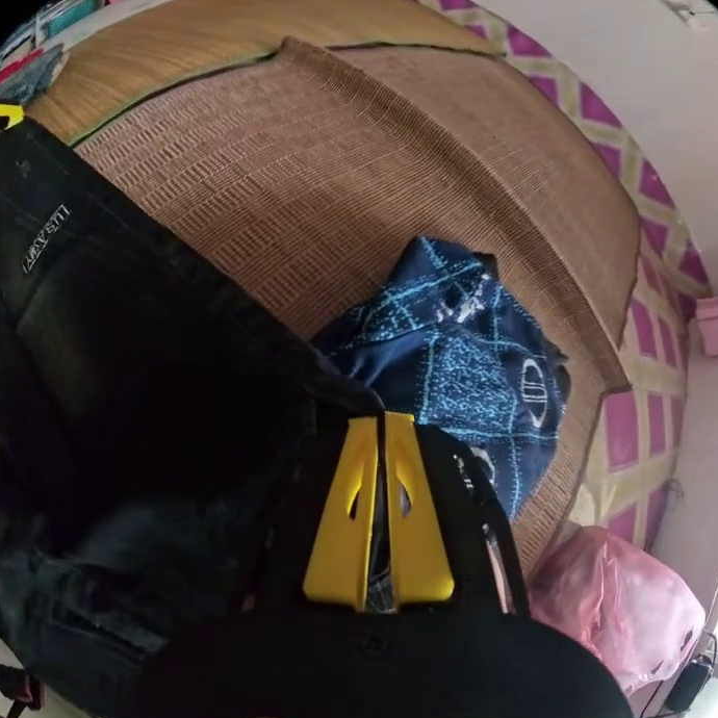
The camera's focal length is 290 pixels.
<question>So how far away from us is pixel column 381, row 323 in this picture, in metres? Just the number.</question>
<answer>0.301</answer>
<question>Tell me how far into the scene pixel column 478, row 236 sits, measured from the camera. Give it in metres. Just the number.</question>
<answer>0.476</answer>
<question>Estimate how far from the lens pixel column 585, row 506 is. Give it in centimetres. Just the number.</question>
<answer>40.4</answer>
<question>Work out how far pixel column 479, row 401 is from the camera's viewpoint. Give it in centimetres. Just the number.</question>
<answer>30.1</answer>
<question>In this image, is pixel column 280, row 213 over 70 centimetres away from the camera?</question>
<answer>no</answer>
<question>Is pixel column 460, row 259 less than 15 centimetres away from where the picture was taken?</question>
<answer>no</answer>
